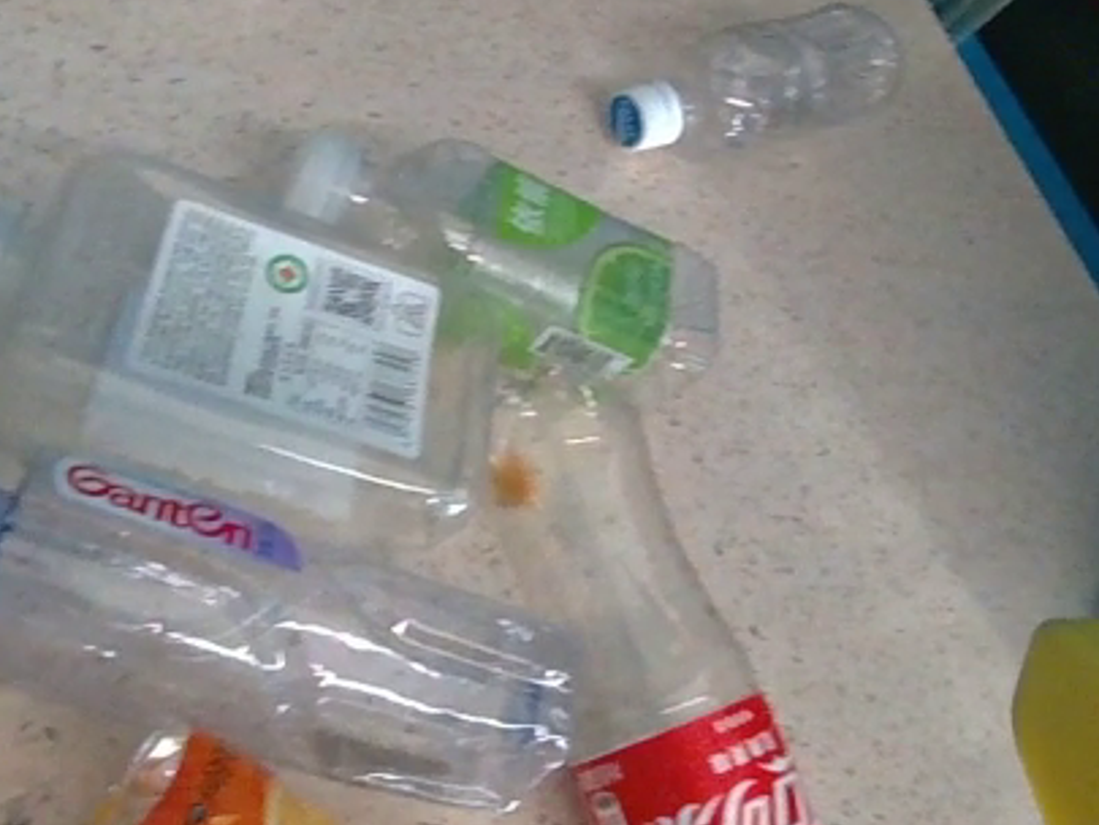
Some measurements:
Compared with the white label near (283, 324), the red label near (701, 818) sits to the right in the photo.
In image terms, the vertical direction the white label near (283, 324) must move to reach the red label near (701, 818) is down.
